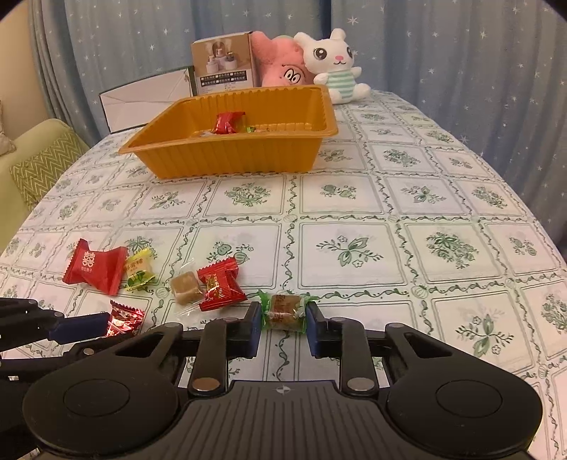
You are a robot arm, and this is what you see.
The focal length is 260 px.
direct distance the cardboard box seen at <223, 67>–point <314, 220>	46.4 cm
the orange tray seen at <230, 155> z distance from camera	28.8 cm
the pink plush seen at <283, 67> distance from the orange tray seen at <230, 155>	35.2 cm
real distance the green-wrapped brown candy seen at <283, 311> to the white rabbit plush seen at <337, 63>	52.1 cm
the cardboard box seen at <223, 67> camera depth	47.7 cm
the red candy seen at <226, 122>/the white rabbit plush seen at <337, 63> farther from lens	The white rabbit plush
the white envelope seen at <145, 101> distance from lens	50.6 cm
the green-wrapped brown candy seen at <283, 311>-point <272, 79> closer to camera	The green-wrapped brown candy seen at <283, 311>
